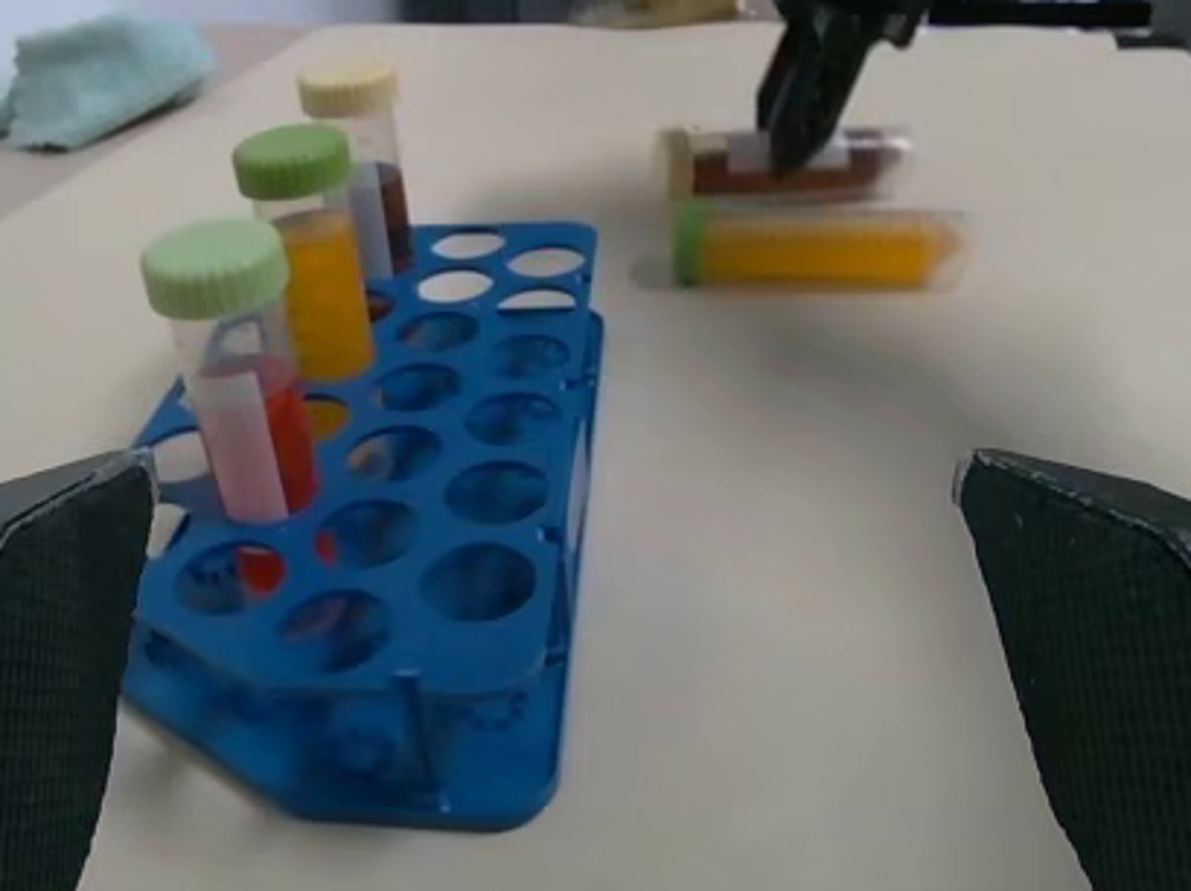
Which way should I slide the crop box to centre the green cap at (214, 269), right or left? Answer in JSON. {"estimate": "left"}
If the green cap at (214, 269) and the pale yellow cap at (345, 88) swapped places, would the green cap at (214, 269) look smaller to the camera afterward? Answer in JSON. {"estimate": "yes"}
